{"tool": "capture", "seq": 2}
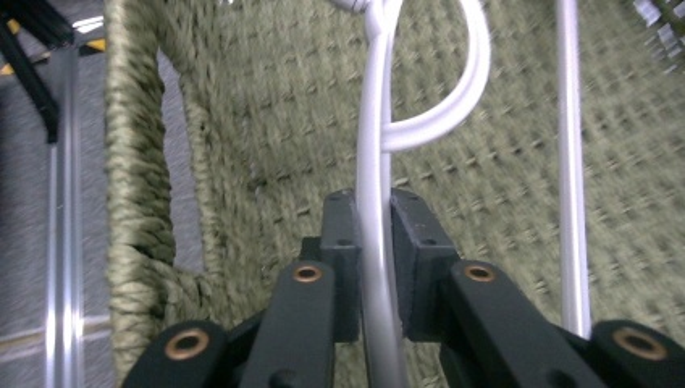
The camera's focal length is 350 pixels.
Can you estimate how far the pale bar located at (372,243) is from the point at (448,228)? 98 millimeters.
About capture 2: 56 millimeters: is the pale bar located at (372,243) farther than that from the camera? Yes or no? Yes.
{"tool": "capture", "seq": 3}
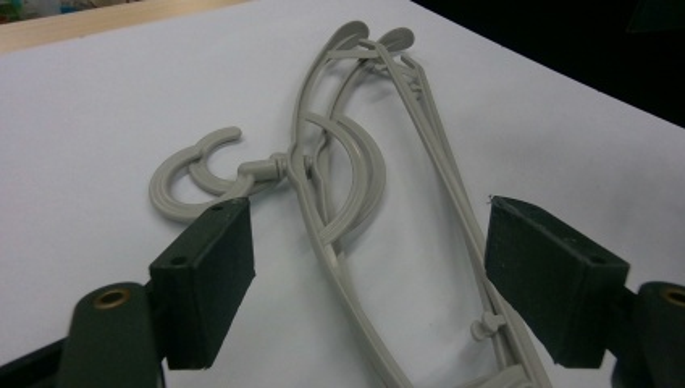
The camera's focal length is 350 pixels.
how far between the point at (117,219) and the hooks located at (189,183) 46 millimeters.
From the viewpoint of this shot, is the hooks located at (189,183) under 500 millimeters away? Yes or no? Yes.
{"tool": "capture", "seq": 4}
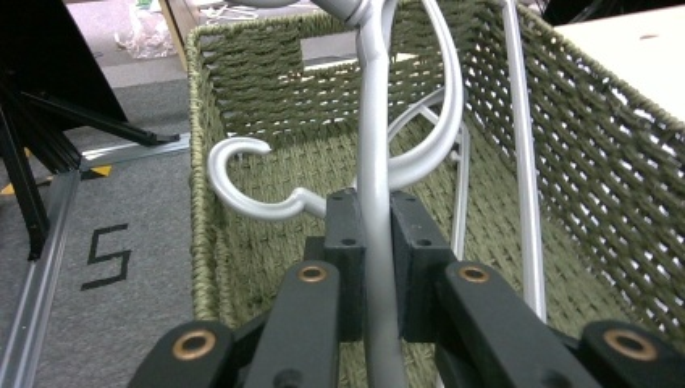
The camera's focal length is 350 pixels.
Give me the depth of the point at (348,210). 100 millimeters.
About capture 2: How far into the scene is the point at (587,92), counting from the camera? 198 millimeters.
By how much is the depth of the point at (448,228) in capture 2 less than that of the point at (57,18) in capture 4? 719 millimeters.
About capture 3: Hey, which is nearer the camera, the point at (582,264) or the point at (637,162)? The point at (582,264).
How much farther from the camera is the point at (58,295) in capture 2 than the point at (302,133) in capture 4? 446 millimeters.
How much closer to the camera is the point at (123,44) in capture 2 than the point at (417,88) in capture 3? 261 millimeters.
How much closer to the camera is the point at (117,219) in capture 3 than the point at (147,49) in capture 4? 1474 millimeters.
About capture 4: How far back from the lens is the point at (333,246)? 79 millimeters.
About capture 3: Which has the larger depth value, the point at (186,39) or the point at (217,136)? The point at (186,39).
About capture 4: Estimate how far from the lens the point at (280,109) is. 324 millimeters.
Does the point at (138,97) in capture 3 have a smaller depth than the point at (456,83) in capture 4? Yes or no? No.
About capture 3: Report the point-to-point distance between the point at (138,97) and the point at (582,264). 307 millimeters.
